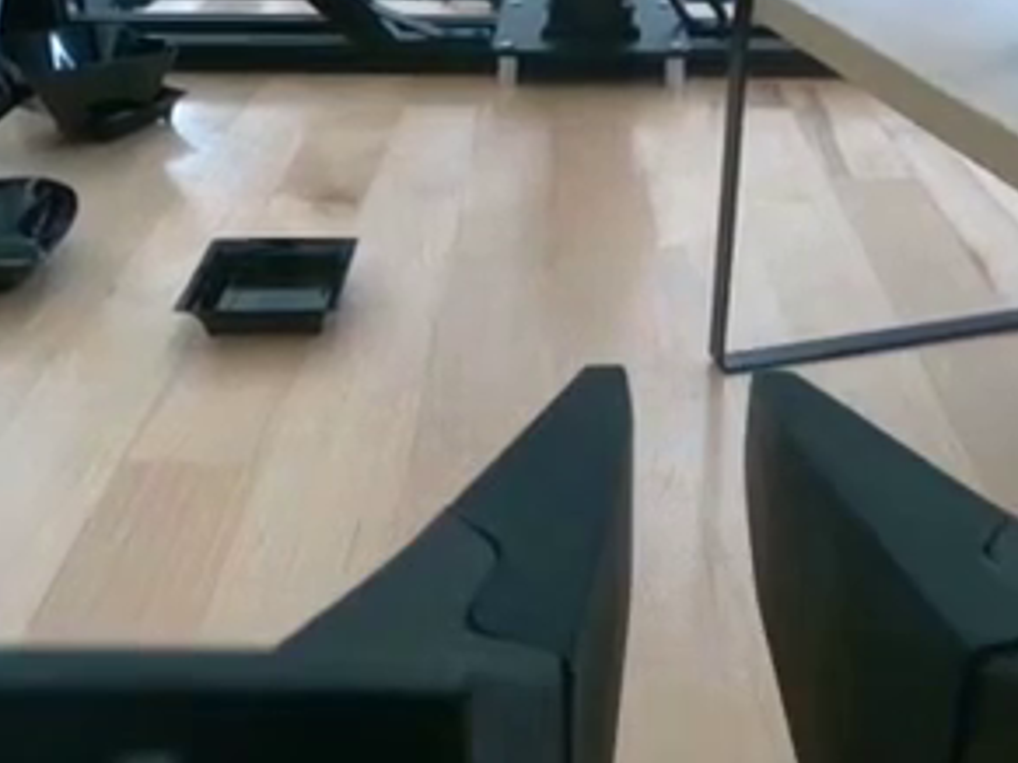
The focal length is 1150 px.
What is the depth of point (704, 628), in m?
0.341
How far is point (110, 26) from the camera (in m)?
0.775
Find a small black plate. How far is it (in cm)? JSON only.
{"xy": [271, 281], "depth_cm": 52.3}
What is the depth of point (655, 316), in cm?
50.9
